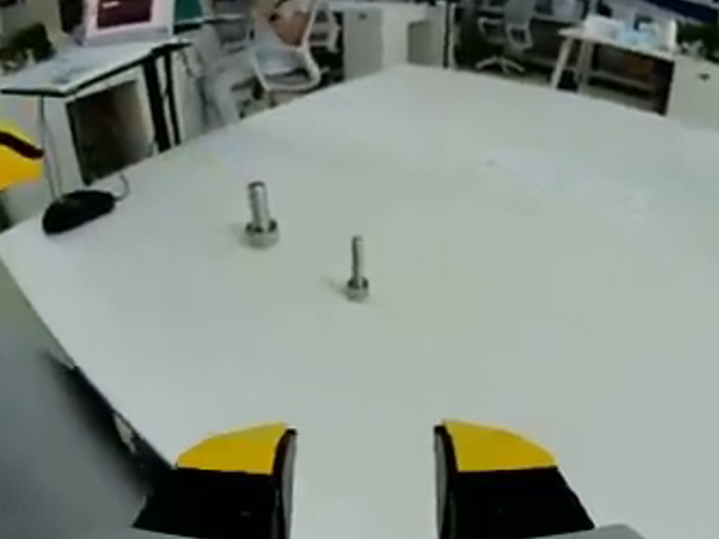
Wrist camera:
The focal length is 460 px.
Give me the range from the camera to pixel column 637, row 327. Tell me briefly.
Depth: 37 centimetres.
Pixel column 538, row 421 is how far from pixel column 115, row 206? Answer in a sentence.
My estimate is 58 centimetres.
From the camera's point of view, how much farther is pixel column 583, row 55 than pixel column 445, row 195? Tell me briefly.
Approximately 360 centimetres.
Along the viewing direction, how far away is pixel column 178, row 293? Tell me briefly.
Close to 42 centimetres.
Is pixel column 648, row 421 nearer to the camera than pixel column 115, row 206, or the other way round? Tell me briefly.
Closer: pixel column 648, row 421
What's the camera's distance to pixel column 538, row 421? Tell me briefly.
About 30 centimetres.
